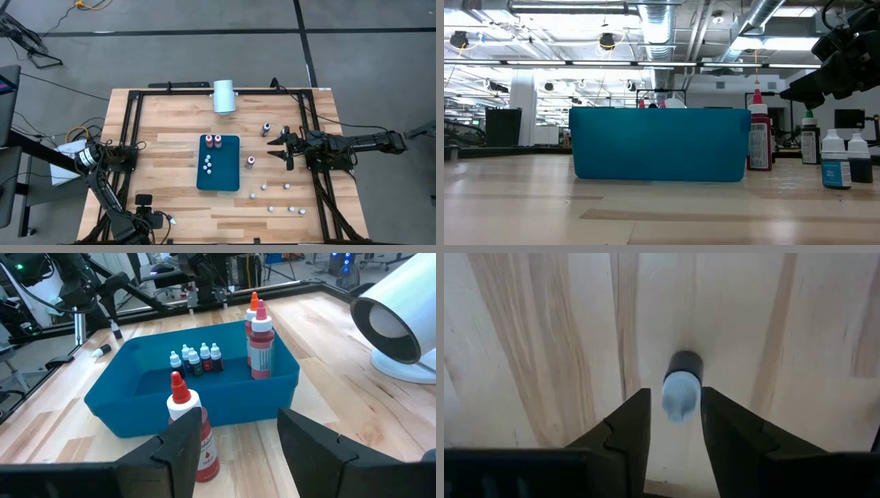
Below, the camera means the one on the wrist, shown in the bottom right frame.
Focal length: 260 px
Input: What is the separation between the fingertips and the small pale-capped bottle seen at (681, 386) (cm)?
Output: 0.6 cm
